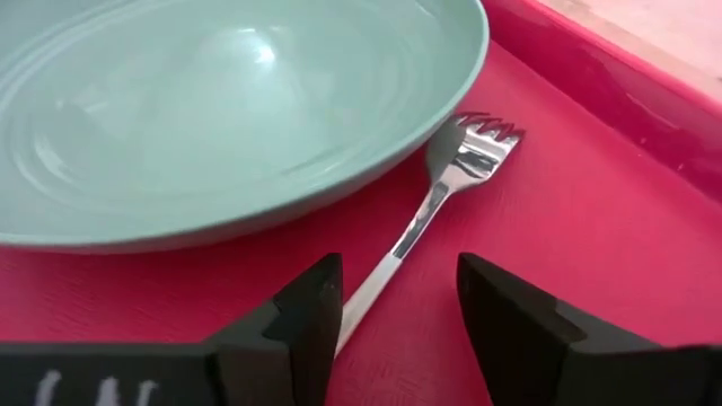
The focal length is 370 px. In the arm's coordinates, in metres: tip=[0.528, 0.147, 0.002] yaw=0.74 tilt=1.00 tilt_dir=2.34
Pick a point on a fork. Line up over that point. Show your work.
Fork: pixel (434, 203)
Spot straight below the gripper: (398, 271)
Gap right in the image ≈ 0.012 m
Gap up in the image ≈ 0.021 m
Image right, in the arm's axes = (cos(yaw), sin(yaw)) = (cos(0.74), sin(0.74)) = (0.738, 0.674)
Image up, in the arm's axes = (-sin(yaw), cos(yaw)) = (-0.674, 0.738)
Move = gap right × image right + gap up × image up = 0.012 × (0.738, 0.674) + 0.021 × (-0.674, 0.738) = (-0.005, 0.024) m
Target = tip + move = (0.528, 0.147) + (-0.005, 0.024) = (0.523, 0.171) m
Distance to move = √((-0.005)² + 0.024²) = 0.025 m
Already lined up (within 0.02 m)? 0.025 ≥ 0.02, so no
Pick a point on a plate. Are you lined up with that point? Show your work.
Plate: pixel (214, 102)
Spot straight below the gripper: (398, 271)
Gap right in the image ≈ -0.077 m
Gap up in the image ≈ 0.084 m
Image right, in the arm's axes = (cos(yaw), sin(yaw)) = (cos(0.74), sin(0.74)) = (0.738, 0.674)
Image up, in the arm's axes = (-sin(yaw), cos(yaw)) = (-0.674, 0.738)
Move = gap right × image right + gap up × image up = -0.077 × (0.738, 0.674) + 0.084 × (-0.674, 0.738) = (-0.113, 0.010) m
Target = tip + move = (0.528, 0.147) + (-0.113, 0.010) = (0.415, 0.157) m
Distance to move = √((-0.113)² + 0.010²) = 0.113 m
Lined up (within 0.02 m)? 0.113 ≥ 0.02, so no
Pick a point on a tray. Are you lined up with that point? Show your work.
Tray: pixel (587, 214)
Spot straight below the gripper: (398, 271)
Gap right in the image ≈ 0.065 m
Gap up in the image ≈ 0.021 m
Image right, in the arm's axes = (cos(yaw), sin(yaw)) = (cos(0.74), sin(0.74)) = (0.738, 0.674)
Image up, in the arm's axes = (-sin(yaw), cos(yaw)) = (-0.674, 0.738)
Move = gap right × image right + gap up × image up = 0.065 × (0.738, 0.674) + 0.021 × (-0.674, 0.738) = (0.034, 0.059) m
Target = tip + move = (0.528, 0.147) + (0.034, 0.059) = (0.562, 0.206) m
Distance to move = √(0.034² + 0.059²) = 0.068 m
Lined up (within 0.02 m)? 0.068 ≥ 0.02, so no
